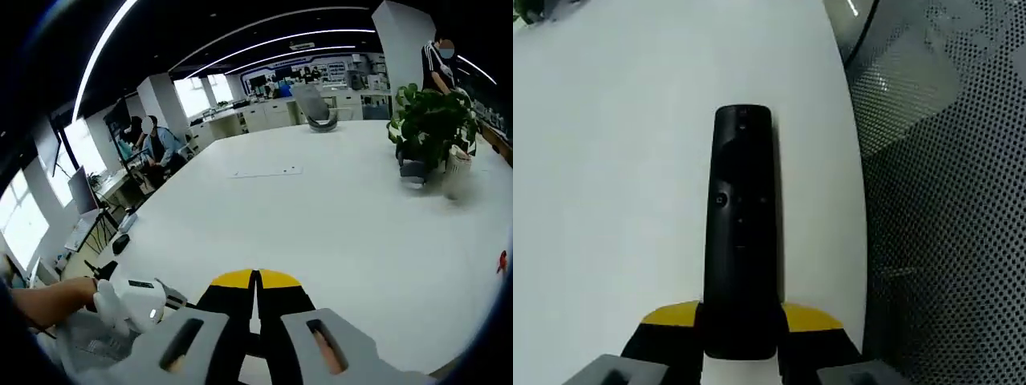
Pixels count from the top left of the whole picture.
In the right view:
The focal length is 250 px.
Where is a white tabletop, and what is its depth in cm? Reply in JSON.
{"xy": [589, 172], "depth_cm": 16.8}
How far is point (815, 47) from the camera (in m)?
0.210
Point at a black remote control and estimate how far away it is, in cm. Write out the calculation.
Location: (742, 219)
Edges: (706, 232), (778, 232)
Size in pixels = 778 - 706 = 72 px
True size ≈ 3.5 cm
Distance = focal length * true size / size in pixels = 250 * 3.5 / 72 = 12.2 cm
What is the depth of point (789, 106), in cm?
18.0
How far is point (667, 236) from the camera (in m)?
0.146
